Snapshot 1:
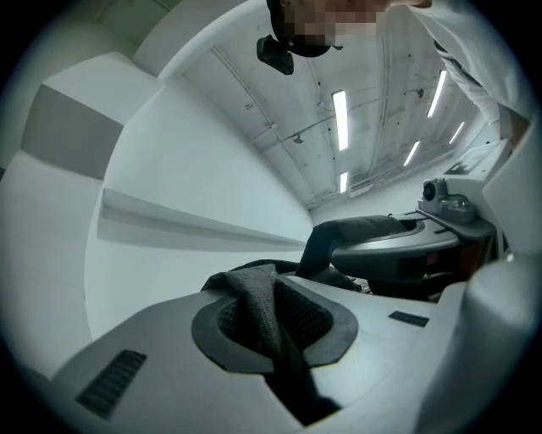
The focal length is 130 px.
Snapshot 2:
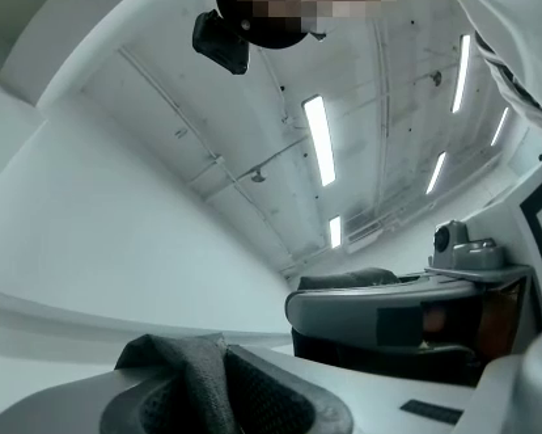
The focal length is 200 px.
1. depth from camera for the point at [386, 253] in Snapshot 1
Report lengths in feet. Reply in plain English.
Seen from the camera, the point at [386, 253] in Snapshot 1 lies at a depth of 0.2 feet.
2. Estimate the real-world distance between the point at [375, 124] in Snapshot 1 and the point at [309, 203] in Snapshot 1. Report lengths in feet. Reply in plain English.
As the crow flies, the point at [375, 124] in Snapshot 1 to the point at [309, 203] in Snapshot 1 is 10.1 feet.
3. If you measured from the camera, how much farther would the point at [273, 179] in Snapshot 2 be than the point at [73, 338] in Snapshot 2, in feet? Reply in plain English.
The front-to-back separation from the point at [73, 338] in Snapshot 2 back to the point at [273, 179] in Snapshot 2 is 7.8 feet.
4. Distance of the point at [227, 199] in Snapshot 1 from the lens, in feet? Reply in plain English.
The range from the camera to the point at [227, 199] in Snapshot 1 is 3.4 feet.
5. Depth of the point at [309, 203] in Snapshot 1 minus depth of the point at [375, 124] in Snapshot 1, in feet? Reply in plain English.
Along the optical axis, the point at [309, 203] in Snapshot 1 lies beyond the point at [375, 124] in Snapshot 1 by 7.0 feet.
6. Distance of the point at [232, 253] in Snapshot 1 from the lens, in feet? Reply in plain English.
The point at [232, 253] in Snapshot 1 has a depth from the camera of 3.2 feet.
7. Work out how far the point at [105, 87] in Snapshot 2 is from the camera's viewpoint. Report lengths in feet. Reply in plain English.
Relative to the camera, the point at [105, 87] in Snapshot 2 sits at a depth of 3.7 feet.
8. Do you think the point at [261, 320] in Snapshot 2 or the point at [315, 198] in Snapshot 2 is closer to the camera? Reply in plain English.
Out of the point at [261, 320] in Snapshot 2 and the point at [315, 198] in Snapshot 2, closest to the camera is the point at [261, 320] in Snapshot 2.
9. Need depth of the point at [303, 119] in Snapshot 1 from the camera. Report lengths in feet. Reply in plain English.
The camera sees the point at [303, 119] in Snapshot 1 at a depth of 6.6 feet.
